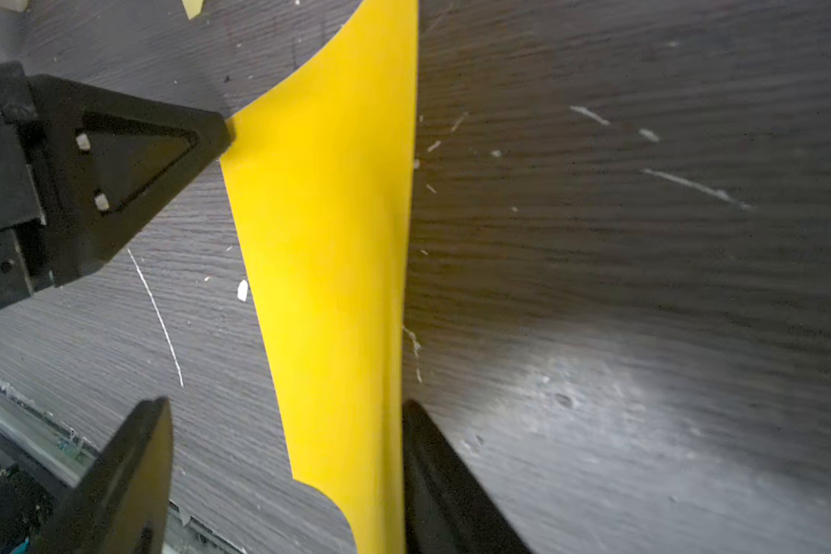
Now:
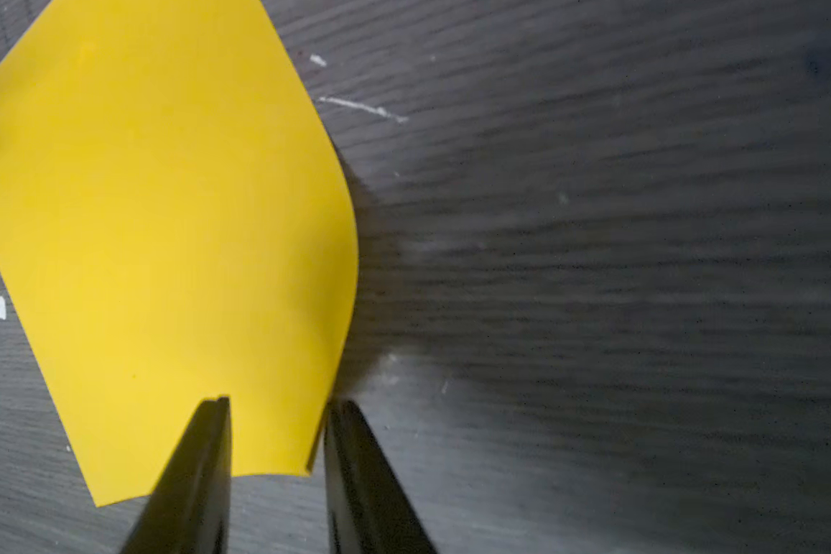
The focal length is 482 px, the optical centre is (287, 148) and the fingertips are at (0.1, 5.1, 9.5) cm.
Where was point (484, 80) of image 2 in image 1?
out of view
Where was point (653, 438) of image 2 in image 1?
out of view
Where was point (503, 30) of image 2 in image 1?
out of view
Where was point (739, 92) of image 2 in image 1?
out of view
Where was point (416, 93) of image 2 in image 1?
[772, 184]
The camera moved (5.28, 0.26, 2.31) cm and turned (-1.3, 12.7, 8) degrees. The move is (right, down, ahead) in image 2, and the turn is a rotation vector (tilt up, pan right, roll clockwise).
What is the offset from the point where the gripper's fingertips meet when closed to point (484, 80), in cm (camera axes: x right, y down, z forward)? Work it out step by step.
Same point in image 1: out of view, so can't triangulate
Estimated depth ≈ 9.7 cm
Right of the camera = (x − centre x) × depth / focal length = (484 − 287) × 9.7 / 482 = 4.0 cm
Down from the camera = (y − centre y) × depth / focal length = (80 − 148) × 9.7 / 482 = -1.4 cm
Offset = (right, down, depth) − fingertips = (4.0, -1.4, 9.7) − (0.1, 5.1, 9.5) = (3.9, -6.5, 0.2) cm
Between the fingers? no
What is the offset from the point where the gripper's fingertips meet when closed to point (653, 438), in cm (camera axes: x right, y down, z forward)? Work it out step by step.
Same point in image 1: out of view, so can't triangulate
Estimated depth ≈ 9.1 cm
Right of the camera ≈ 7.0 cm
Down from the camera ≈ 5.1 cm
Offset = (right, down, depth) − fingertips = (7.0, 5.1, 9.1) − (0.1, 5.1, 9.5) = (6.9, 0.0, -0.4) cm
Between the fingers? no
